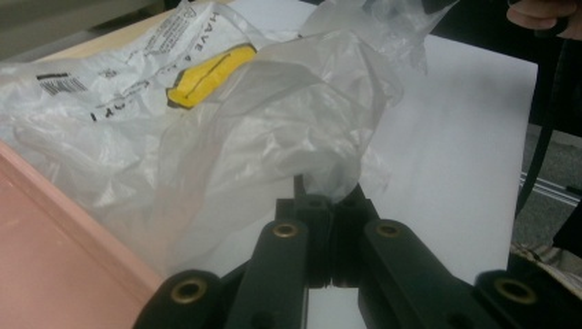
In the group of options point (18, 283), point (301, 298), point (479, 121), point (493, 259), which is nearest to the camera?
point (301, 298)

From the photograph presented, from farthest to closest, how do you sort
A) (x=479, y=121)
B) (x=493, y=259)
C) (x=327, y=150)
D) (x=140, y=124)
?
(x=479, y=121), (x=140, y=124), (x=493, y=259), (x=327, y=150)

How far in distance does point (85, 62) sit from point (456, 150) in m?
0.424

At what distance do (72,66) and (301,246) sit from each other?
1.245 feet

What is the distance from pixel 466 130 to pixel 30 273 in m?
0.404

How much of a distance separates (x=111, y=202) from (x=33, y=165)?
0.077 meters

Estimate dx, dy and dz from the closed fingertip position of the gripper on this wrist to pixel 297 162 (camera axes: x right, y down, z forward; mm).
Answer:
(-7, -8, 1)

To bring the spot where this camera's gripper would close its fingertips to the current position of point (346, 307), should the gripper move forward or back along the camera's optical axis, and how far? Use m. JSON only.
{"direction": "forward", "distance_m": 0.085}

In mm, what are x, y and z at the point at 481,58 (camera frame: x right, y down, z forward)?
(281, -158, 438)

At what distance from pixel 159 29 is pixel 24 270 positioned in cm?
32.1

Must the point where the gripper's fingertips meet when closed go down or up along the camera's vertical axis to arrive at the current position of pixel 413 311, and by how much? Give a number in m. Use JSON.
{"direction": "down", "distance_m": 0.017}

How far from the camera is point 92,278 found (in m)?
0.199

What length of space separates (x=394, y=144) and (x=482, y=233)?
113 millimetres

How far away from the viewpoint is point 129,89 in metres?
0.339

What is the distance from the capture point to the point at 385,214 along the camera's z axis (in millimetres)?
250

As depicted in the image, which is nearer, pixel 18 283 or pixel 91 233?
pixel 91 233

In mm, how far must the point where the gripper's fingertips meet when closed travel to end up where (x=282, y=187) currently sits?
16

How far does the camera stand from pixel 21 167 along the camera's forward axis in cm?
16.1

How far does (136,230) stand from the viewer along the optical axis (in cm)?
22.6

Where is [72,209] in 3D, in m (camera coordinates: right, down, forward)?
(-0.106, 0.022, 0.144)

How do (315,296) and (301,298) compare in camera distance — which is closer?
(301,298)

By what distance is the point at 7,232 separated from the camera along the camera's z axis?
0.219m

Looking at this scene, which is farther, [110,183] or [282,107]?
[110,183]

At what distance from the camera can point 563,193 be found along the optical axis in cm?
113.2

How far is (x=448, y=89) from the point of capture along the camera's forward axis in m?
0.380

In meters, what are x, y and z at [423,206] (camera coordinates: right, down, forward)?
(0.114, 0.036, 0.257)

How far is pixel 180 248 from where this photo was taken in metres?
0.213
